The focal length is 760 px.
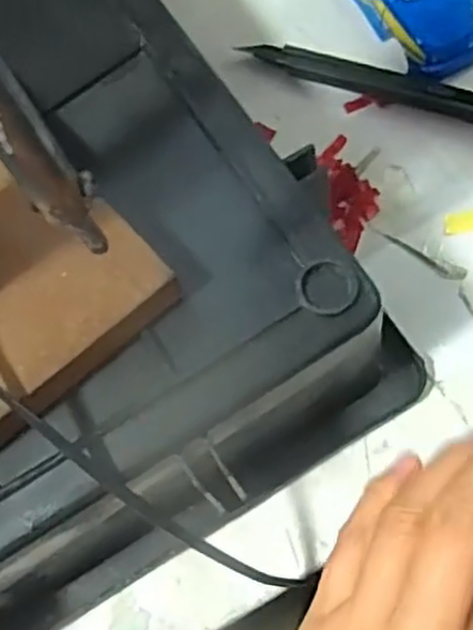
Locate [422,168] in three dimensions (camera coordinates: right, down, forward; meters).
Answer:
(0.087, -0.068, 0.364)

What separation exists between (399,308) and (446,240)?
0.040m

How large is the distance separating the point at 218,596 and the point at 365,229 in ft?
0.583

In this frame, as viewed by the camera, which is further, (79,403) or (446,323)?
(446,323)

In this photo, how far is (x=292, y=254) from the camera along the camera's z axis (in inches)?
10.11

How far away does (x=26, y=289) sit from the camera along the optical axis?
0.246 metres

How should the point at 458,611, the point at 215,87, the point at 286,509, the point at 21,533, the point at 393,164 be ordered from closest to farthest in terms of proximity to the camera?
the point at 458,611, the point at 21,533, the point at 215,87, the point at 286,509, the point at 393,164

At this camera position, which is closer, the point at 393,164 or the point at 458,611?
the point at 458,611

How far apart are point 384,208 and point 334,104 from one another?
60 mm

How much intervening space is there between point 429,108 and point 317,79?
5.7 centimetres

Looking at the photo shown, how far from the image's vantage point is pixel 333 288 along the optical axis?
251 millimetres

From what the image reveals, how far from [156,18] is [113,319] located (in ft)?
0.411

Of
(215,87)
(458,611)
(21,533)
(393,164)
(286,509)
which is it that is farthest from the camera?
(393,164)

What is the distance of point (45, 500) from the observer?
0.239m

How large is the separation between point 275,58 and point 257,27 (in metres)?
0.022

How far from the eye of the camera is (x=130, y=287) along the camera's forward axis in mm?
244

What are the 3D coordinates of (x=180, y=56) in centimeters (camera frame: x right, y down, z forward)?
(-2.1, -9.5, 29.0)

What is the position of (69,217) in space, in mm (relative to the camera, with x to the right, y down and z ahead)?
(-39, -22, 178)

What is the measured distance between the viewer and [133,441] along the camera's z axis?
245 millimetres

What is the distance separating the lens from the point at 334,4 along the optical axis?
0.400 meters

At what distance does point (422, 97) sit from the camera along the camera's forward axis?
374mm

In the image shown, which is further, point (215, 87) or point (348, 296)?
point (215, 87)

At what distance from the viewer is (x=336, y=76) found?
38.3cm
